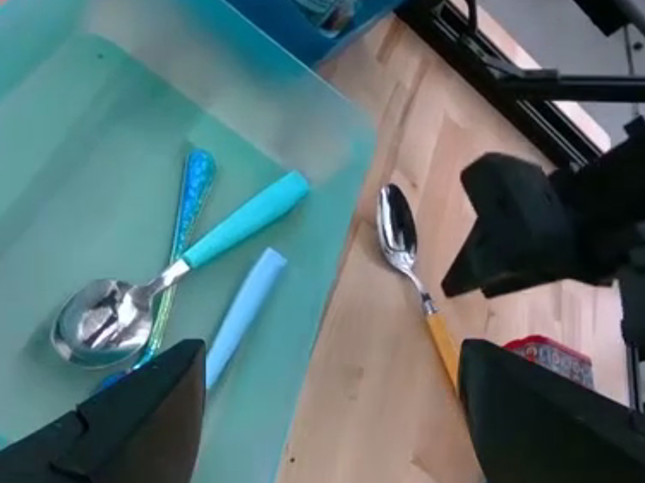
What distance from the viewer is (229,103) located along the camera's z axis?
14.04 inches

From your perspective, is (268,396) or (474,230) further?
(474,230)

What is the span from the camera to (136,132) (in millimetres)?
319

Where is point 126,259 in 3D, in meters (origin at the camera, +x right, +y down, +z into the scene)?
(-0.101, 0.009, 0.279)

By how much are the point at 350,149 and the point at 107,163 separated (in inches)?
5.63

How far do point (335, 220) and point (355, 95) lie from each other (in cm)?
19.7

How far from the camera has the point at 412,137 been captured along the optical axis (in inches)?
19.53

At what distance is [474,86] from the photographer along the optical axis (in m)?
0.612

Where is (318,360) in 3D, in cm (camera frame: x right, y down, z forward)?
(-0.3, 7.0, 32.5)

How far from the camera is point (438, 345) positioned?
0.386m

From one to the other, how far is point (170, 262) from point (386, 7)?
0.303m

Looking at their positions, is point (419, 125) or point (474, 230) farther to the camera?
point (419, 125)

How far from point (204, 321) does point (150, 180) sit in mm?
86

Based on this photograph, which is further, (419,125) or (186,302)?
(419,125)

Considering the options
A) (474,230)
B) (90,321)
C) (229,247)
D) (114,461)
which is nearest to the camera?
(114,461)

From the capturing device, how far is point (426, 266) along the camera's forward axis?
0.427 m

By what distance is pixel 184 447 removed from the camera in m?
0.087

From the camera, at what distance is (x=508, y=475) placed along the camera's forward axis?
8.9cm

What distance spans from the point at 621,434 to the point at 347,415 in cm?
26.3

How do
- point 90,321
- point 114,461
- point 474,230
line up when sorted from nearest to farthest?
point 114,461 → point 90,321 → point 474,230

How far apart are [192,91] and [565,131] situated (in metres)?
0.474

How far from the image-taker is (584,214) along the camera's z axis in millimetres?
305

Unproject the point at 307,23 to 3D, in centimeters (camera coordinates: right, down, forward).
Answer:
(-1.0, -13.7, 35.5)
